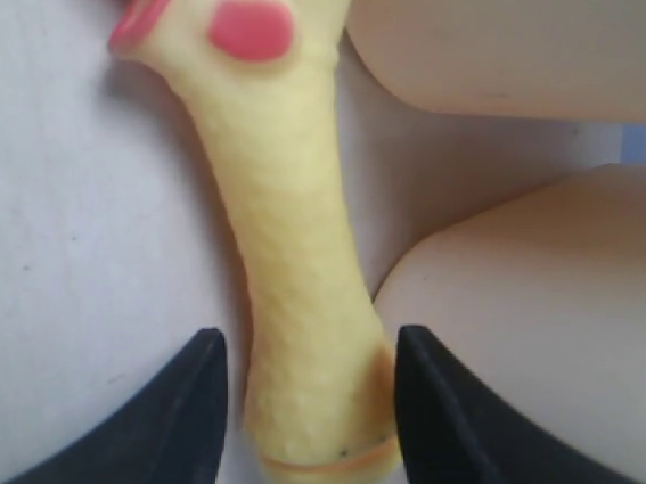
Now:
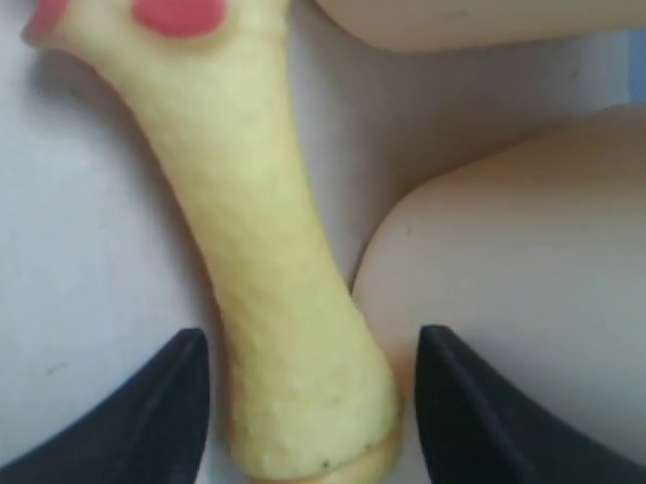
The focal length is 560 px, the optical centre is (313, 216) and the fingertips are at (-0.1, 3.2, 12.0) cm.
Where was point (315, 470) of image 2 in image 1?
[333, 458]
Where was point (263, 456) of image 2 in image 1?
[287, 442]
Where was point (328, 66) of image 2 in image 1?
[365, 115]
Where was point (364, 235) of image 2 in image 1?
[380, 273]
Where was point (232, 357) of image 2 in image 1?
[263, 350]
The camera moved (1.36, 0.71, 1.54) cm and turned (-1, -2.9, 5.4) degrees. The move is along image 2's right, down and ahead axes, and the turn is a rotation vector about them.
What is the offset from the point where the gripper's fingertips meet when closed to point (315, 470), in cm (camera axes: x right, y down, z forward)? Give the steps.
Same point in image 1: (333, 458)
Lens distortion: small
Without the rotation = (333, 458) rotated by (1, 2.9, -5.4) degrees = (383, 443)
Disparity in x = 383 − 315 = 68 px
Pixels from centre = 383 − 313 = 70 px
Depth = (focal length × move right − pixels from centre × move ahead) ÷ disparity = (560 × 1.36 − 70 × 1.54) ÷ 68 = (761.6 − 107.8) ÷ 68 = 653.8 ÷ 68 = 9.6 cm
Right of the camera = (x − centre x) × depth ÷ focal length = (315 − 313) × 9.6 ÷ 560 = 0.0 cm
Down from the camera = (y − centre y) × depth ÷ focal length = (470 − 216) × 9.6 ÷ 560 = 4.4 cm
Offset = (right, down, depth) − fingertips = (0.0, 4.4, 9.6) − (-0.1, 3.2, 12.0) = (0.1, 1.2, -2.4) cm
Between the fingers? maybe
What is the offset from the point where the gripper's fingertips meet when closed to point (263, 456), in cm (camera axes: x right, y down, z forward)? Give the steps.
Same point in image 1: (287, 442)
Lens distortion: small
Without the rotation = (287, 442) rotated by (1, 2.9, -5.4) degrees = (336, 431)
Disparity in x = 336 − 263 = 73 px
Pixels from centre = 336 − 313 = 23 px
Depth = (focal length × move right − pixels from centre × move ahead) ÷ disparity = (560 × 1.36 − 23 × 1.54) ÷ 73 = (761.6 − 35.42) ÷ 73 = 726.18 ÷ 73 = 9.9 cm
Right of the camera = (x − centre x) × depth ÷ focal length = (263 − 313) × 9.9 ÷ 560 = -0.9 cm
Down from the camera = (y − centre y) × depth ÷ focal length = (456 − 216) × 9.9 ÷ 560 = 4.2 cm
Offset = (right, down, depth) − fingertips = (-0.9, 4.2, 9.9) − (-0.1, 3.2, 12.0) = (-0.8, 1.0, -2.1) cm
Between the fingers? yes
